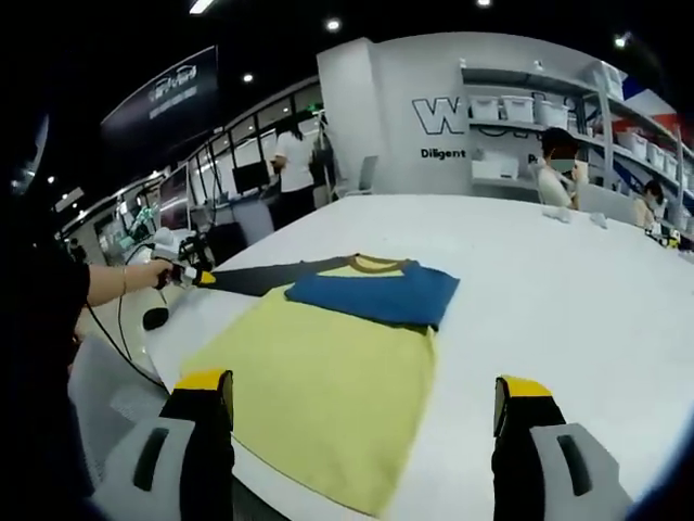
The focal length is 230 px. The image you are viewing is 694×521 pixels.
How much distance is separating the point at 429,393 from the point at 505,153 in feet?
8.74

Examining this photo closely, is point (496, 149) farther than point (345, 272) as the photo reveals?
Yes

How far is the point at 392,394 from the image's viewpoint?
0.750ft

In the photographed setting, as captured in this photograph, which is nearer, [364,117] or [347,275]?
[347,275]

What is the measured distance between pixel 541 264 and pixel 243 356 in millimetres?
611

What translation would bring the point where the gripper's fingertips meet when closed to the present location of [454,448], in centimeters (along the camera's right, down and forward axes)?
(8.0, 11.4, 2.9)

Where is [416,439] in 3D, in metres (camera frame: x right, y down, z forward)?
(0.056, 0.164, 0.176)

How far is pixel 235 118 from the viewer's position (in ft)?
10.73

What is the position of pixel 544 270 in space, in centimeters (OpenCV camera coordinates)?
(39.4, -0.3, 37.1)

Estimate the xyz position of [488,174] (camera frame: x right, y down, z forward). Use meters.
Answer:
(1.156, -0.878, 1.686)

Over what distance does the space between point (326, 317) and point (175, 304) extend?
0.47 m

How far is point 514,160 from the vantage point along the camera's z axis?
167.6 centimetres

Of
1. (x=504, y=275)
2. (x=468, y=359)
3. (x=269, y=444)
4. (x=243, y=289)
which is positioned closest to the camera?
(x=269, y=444)

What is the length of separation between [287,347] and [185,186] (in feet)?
2.10

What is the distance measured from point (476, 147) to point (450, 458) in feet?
8.57

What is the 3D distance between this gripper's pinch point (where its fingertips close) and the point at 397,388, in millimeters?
135

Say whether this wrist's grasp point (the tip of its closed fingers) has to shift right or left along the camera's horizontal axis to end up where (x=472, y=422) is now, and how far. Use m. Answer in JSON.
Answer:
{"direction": "right", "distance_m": 0.104}

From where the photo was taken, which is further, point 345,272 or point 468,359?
point 345,272

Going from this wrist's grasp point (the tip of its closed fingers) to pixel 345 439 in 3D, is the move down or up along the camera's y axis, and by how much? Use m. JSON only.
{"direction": "down", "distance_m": 0.113}

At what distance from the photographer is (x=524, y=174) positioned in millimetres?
1881

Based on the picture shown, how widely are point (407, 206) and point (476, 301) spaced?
63.7cm

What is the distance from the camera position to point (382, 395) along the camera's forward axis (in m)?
0.23

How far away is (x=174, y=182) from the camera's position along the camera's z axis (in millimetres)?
575

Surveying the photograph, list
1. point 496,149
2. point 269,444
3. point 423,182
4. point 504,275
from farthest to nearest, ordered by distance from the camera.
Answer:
point 423,182
point 496,149
point 504,275
point 269,444

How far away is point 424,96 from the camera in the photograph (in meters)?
1.95

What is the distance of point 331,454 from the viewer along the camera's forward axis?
172 mm

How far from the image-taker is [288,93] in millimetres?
2784
